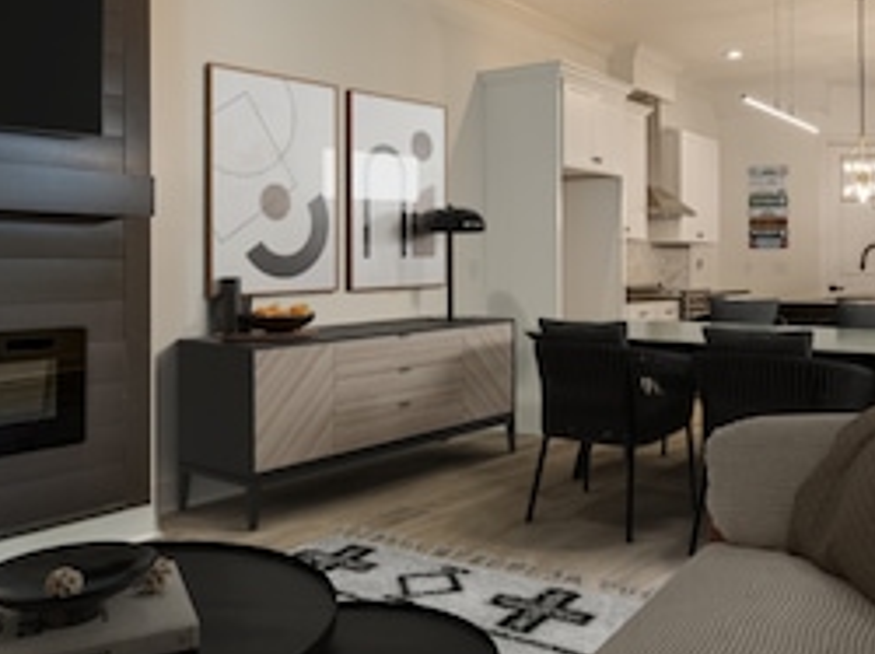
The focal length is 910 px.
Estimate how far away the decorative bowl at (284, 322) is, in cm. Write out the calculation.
Edge pixels: (245, 323), (313, 321)
Actual span ≈ 31.1 cm
Span in pixels = √((313 − 245)² + (323 − 321)²) = 68 px
Distance = focal length × actual span ÷ span in pixels = 910 × 31.1 ÷ 68 = 416.2 cm
